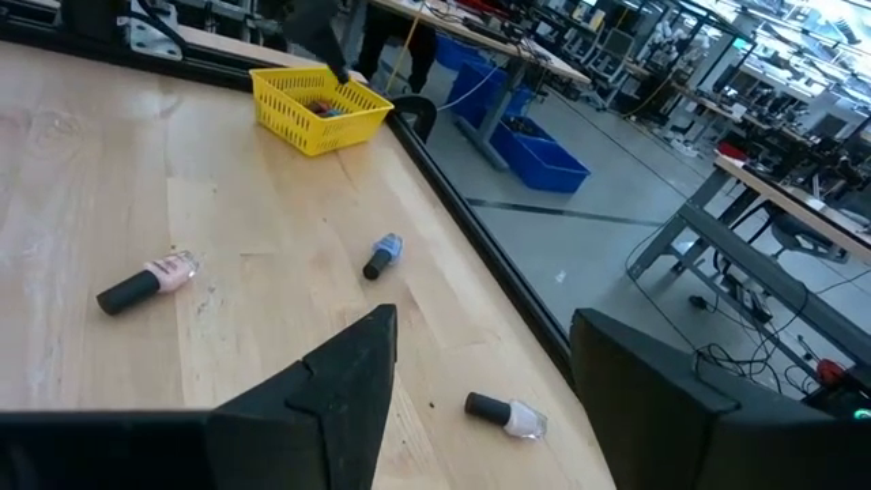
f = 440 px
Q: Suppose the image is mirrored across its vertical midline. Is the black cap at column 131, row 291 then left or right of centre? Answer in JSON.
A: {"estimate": "right"}
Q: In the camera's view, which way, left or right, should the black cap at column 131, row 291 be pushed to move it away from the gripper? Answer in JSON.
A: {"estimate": "left"}
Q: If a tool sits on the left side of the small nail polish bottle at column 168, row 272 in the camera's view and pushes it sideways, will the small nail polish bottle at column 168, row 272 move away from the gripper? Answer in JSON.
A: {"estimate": "no"}
